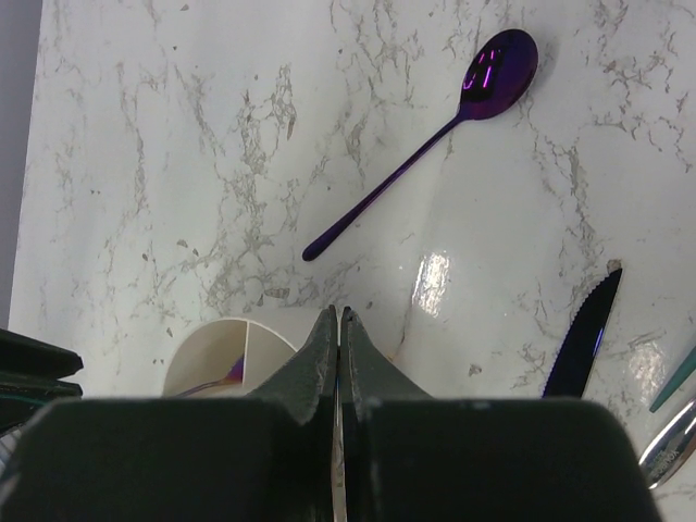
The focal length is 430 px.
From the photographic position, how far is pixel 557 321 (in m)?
0.249

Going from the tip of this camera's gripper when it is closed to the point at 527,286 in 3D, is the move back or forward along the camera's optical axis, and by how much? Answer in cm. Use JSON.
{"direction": "forward", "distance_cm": 10.8}

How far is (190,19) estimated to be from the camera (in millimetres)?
405

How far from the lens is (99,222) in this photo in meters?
0.490

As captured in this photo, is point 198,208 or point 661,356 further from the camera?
point 198,208

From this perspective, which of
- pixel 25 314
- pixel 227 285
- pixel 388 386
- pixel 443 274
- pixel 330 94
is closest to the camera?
pixel 388 386

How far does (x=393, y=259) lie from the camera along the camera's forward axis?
302 millimetres

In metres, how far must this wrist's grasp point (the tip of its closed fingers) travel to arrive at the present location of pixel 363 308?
0.167

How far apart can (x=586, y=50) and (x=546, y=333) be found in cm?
16.4

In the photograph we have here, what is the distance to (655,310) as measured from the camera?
0.737 ft

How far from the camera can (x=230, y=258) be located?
38.3 cm

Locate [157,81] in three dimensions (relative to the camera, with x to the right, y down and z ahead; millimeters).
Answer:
(-193, -185, 432)

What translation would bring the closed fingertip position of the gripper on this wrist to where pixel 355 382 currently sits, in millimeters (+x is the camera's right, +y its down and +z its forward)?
(4, 4, -63)

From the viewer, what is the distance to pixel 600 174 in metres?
0.236

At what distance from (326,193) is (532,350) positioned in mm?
182

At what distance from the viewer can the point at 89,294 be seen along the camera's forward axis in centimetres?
50.3

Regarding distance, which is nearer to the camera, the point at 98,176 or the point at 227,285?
the point at 227,285

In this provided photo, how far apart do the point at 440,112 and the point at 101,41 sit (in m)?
0.425

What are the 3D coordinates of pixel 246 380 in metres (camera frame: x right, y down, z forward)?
(-0.058, 0.069, 0.249)

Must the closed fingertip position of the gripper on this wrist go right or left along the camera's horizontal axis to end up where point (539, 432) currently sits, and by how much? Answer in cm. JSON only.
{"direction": "right", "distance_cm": 1.7}

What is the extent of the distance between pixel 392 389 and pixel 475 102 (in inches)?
8.82

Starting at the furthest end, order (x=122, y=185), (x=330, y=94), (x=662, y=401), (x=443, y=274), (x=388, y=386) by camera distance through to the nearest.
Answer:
(x=122, y=185), (x=330, y=94), (x=443, y=274), (x=662, y=401), (x=388, y=386)

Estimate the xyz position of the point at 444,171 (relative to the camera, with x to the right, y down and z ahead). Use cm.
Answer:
(6.5, -6.0, 28.2)

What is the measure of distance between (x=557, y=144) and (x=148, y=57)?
1.337ft

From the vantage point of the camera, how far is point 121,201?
46.8 centimetres

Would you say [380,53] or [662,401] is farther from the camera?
[380,53]

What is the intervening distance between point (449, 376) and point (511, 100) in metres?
0.176
